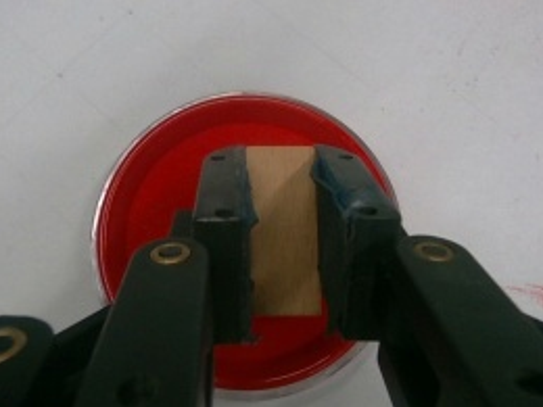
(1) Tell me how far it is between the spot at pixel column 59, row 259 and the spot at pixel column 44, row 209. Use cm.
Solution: 1.6 centimeters.
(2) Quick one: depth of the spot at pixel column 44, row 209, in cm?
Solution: 12.9 centimeters.
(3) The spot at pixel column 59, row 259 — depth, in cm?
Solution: 12.6 centimeters.
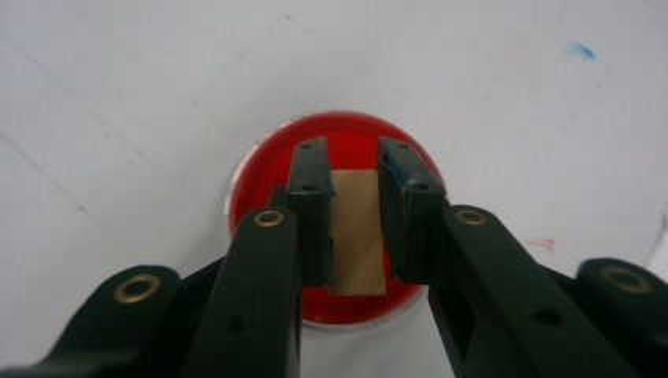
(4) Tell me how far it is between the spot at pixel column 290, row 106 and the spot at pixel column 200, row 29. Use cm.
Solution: 5.8 centimeters.
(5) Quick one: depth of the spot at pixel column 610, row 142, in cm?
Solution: 14.6 centimeters.
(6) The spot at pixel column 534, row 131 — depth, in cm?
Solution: 14.7 centimeters.
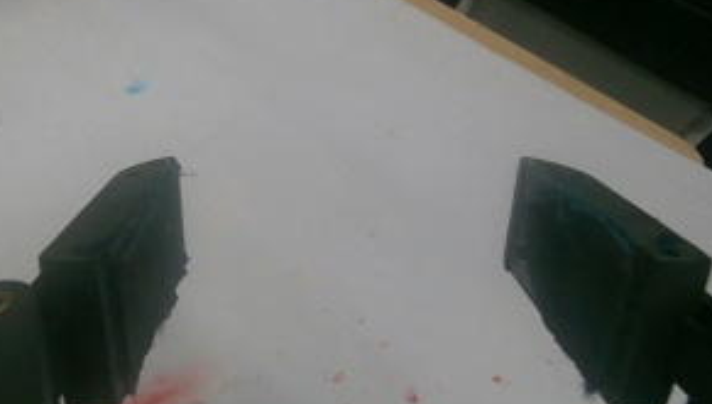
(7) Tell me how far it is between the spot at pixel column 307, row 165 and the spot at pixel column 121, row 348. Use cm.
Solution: 18.5 centimeters.
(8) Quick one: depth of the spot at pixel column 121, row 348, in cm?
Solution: 6.9 centimeters.
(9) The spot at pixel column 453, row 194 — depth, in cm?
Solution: 28.1 centimeters.
